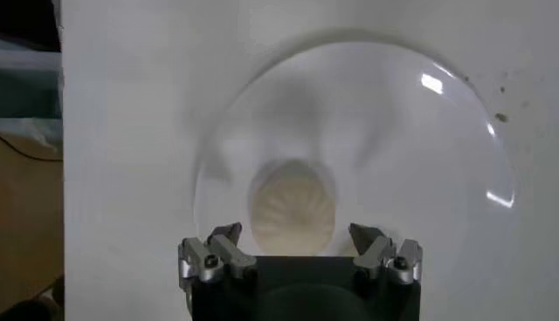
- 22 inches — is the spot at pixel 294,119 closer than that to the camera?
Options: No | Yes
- Yes
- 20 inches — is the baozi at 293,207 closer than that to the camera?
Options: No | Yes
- Yes
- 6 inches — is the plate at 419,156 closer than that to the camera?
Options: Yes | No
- No
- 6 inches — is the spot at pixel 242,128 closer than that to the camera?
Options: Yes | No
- No
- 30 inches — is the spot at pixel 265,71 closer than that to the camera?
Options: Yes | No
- Yes
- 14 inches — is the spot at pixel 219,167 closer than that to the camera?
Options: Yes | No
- Yes
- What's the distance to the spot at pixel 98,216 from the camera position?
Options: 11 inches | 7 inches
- 11 inches
